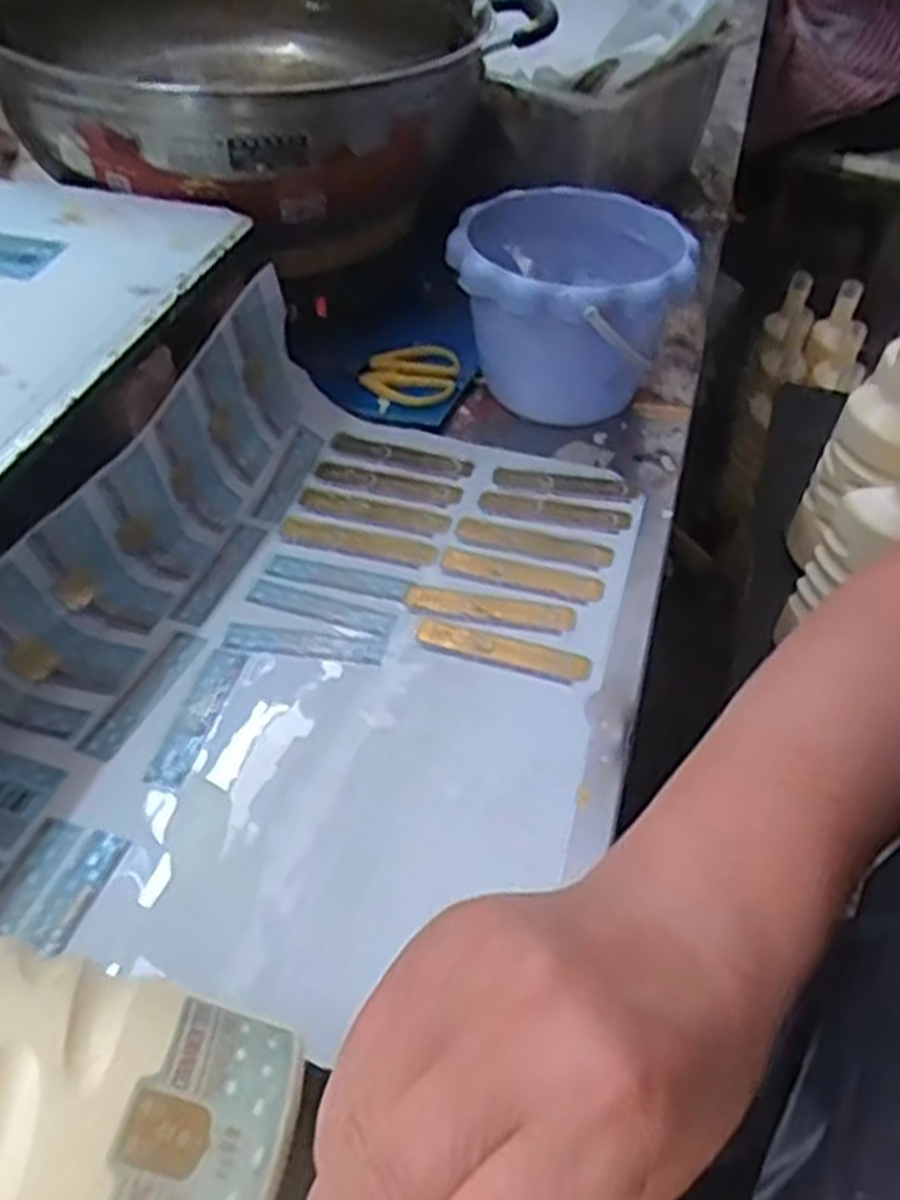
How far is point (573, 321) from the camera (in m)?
0.61
